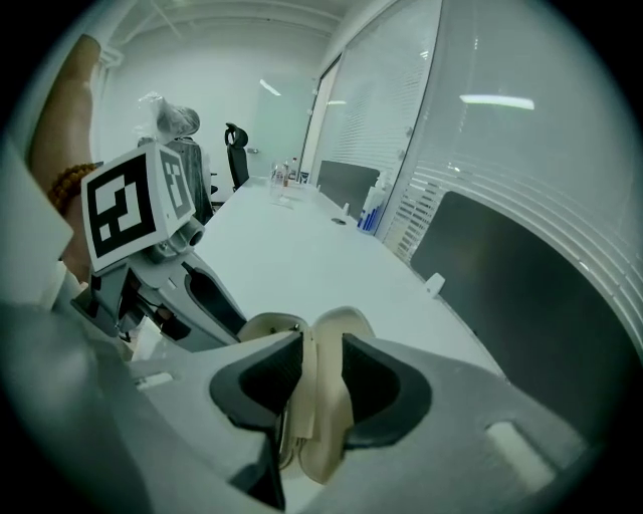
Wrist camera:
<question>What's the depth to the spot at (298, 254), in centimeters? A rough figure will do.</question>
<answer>It's about 36cm away.</answer>
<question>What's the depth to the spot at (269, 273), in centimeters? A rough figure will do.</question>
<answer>It's about 29cm away.</answer>
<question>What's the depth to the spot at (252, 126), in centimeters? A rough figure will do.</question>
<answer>It's about 176cm away.</answer>
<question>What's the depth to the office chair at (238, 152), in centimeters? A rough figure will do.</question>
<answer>It's about 86cm away.</answer>
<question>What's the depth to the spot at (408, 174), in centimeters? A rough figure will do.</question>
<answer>It's about 44cm away.</answer>
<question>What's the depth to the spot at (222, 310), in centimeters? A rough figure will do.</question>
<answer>It's about 15cm away.</answer>
